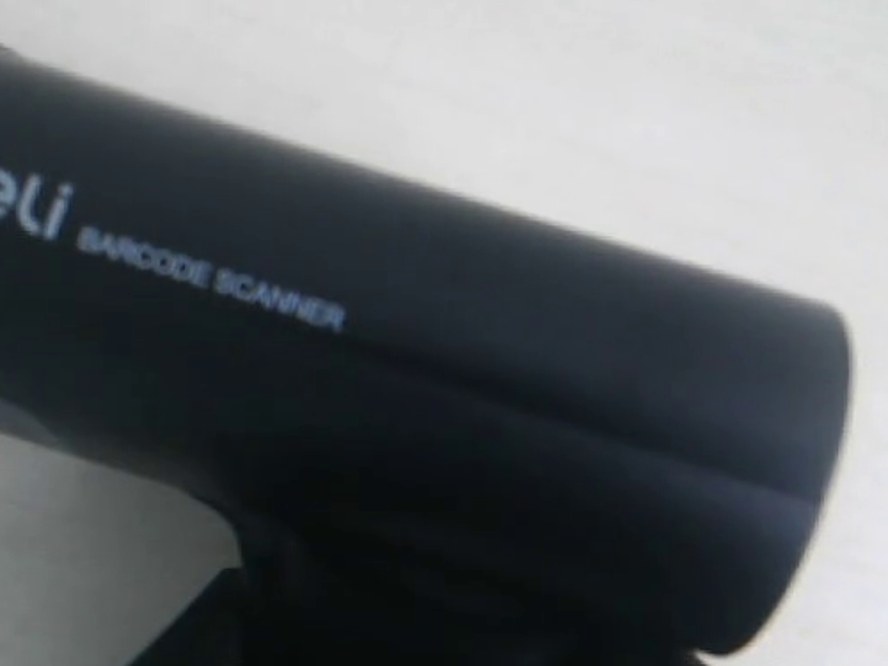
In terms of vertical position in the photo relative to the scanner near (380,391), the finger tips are further down.
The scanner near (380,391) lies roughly 41 mm from the fingertips.
